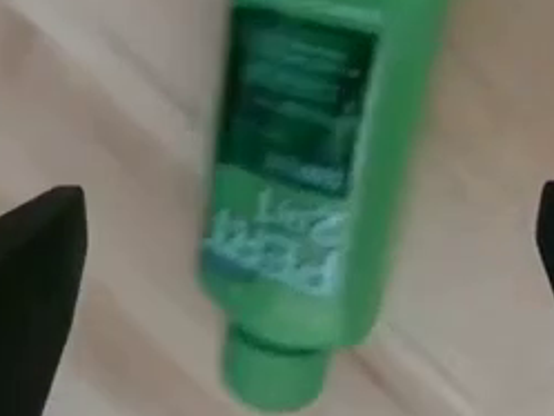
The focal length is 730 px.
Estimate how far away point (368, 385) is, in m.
0.16
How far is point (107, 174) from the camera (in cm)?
17.1
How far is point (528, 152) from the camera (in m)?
0.13
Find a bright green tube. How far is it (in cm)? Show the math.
Position in the image: (319, 139)
Opposite edges: (216, 128), (404, 173)
Size in pixels = √((404 − 216)² + (173 − 128)²) = 193 px
Physical size ≈ 3.3 cm
Distance from the camera = focal length × physical size / size in pixels = 730 × 3.3 / 193 = 12.5 cm
